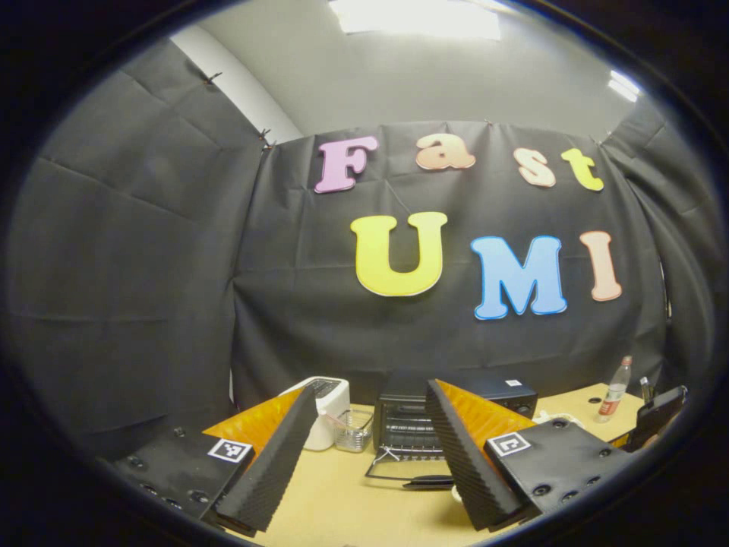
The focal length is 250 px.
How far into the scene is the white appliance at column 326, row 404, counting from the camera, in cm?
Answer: approx. 47.7 cm
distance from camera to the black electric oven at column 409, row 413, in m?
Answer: approx. 0.581 m
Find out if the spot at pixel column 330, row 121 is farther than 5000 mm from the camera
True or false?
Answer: false
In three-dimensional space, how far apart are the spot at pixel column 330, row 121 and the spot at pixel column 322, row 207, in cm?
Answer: approx. 216.9 cm
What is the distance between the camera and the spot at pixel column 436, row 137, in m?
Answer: approx. 0.970 m
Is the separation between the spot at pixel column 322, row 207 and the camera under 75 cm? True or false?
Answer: false
